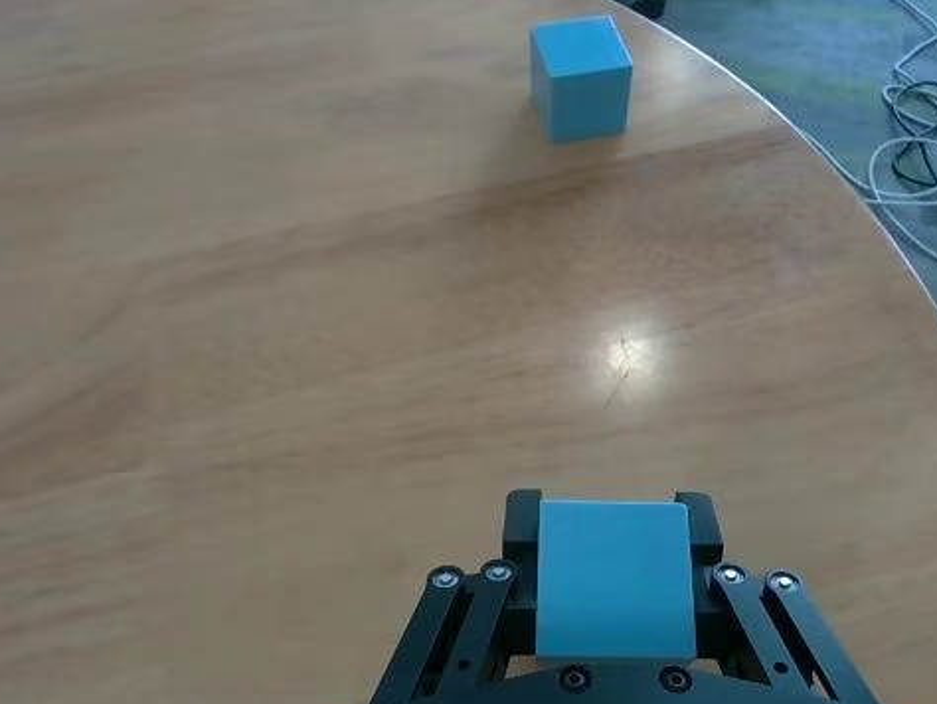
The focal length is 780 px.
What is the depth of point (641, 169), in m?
0.280
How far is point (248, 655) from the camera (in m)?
0.183
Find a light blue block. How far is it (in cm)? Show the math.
Pixel: (580, 58)
Opposite edges: (574, 21), (588, 136)
Span in pixels = √((588 - 574)² + (136 - 21)²) = 116 px
Actual span ≈ 4.1 cm
Depth = focal length · actual span / span in pixels = 780 · 4.1 / 116 = 27.6 cm
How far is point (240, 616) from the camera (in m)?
0.189
